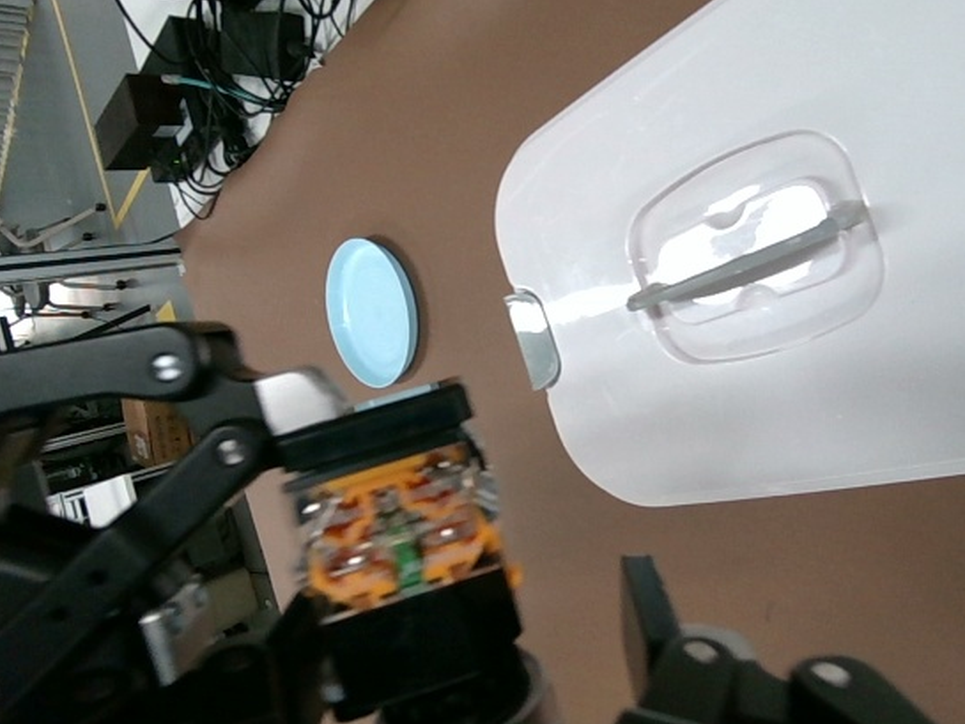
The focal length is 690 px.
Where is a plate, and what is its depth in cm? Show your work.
Pixel: (372, 307)
Edge pixels: (371, 241), (371, 386)
Apparent size = 386 - 241 = 145 px
Actual size ≈ 18.1 cm
Depth = focal length · actual size / apparent size = 690 · 18.1 / 145 = 86.1 cm
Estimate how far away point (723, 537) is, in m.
0.548
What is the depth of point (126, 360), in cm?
13.7
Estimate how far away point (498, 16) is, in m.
0.623
